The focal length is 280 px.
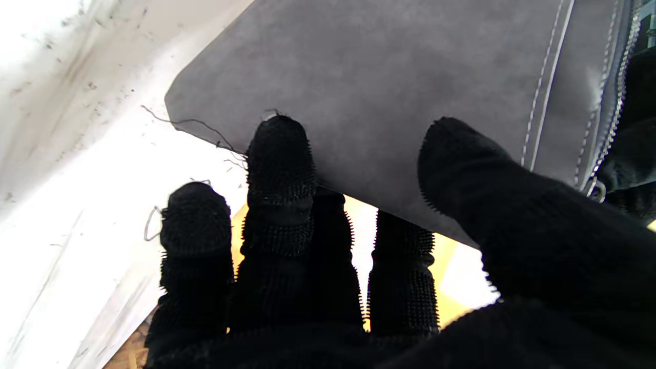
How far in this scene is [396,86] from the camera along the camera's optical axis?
0.409 feet

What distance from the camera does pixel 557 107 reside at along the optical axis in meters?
0.111

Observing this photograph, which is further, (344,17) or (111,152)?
(111,152)

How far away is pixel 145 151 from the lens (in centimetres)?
19.5

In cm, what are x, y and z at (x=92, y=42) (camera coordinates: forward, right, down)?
(11.9, -10.1, -6.1)

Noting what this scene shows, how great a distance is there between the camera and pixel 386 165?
0.378 feet

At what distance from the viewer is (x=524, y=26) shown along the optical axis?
0.400 ft

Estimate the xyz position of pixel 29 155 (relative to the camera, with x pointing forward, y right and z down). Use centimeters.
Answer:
(12.7, -13.6, -1.4)

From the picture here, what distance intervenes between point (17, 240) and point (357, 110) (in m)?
0.195

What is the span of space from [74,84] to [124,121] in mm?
39

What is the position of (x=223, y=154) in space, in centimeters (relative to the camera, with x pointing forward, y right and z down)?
(31.1, -11.4, -3.3)

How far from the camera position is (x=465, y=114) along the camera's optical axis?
0.380 feet

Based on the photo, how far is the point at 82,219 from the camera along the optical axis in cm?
18.4

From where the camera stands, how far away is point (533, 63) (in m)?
0.117

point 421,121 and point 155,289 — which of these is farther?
point 155,289

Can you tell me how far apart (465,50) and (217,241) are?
128 mm

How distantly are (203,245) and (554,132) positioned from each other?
135mm

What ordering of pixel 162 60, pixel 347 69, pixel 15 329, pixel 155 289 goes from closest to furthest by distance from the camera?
pixel 347 69 → pixel 162 60 → pixel 15 329 → pixel 155 289

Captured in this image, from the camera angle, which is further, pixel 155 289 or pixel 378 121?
pixel 155 289

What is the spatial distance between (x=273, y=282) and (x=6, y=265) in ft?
0.596

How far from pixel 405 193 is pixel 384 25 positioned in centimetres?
8.1

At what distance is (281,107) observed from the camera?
13.2 cm

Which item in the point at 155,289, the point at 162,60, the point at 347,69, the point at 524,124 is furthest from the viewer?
the point at 155,289
